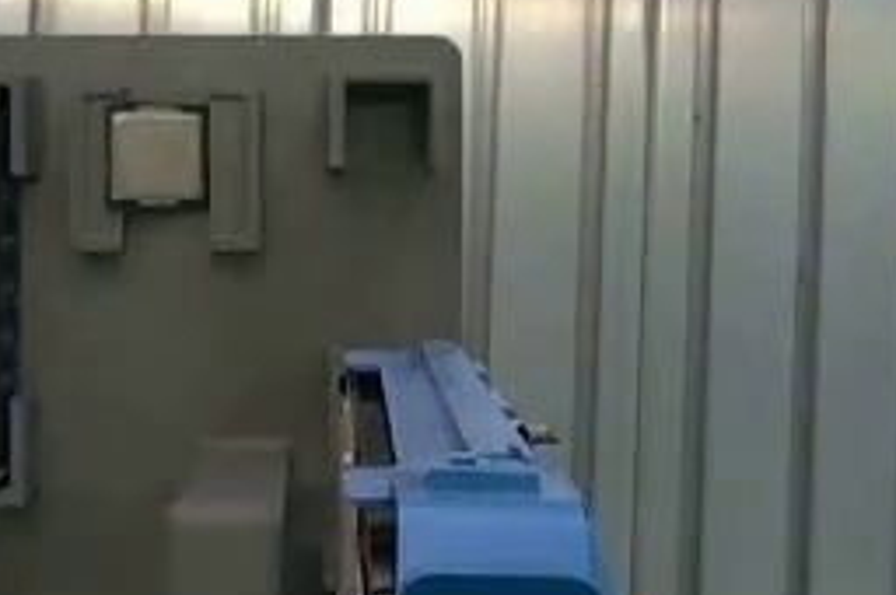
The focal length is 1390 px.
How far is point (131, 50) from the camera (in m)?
0.488
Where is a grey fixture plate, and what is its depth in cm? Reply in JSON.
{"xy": [173, 320], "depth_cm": 48.7}
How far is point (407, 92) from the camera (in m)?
0.480
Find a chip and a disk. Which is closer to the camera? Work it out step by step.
Chip: at (159, 155), depth ≈ 47.9 cm
Disk: at (467, 530), depth ≈ 12.1 cm
Compare the depths: 12.1 < 47.9
Closer to the camera: disk
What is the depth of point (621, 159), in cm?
50.2
